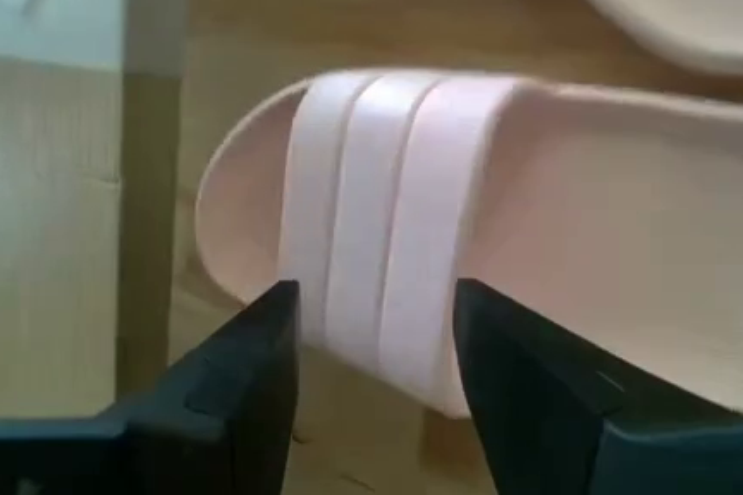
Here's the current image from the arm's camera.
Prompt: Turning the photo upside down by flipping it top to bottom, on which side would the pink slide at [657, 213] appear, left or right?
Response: right

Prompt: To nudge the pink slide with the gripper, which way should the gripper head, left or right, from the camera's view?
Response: right

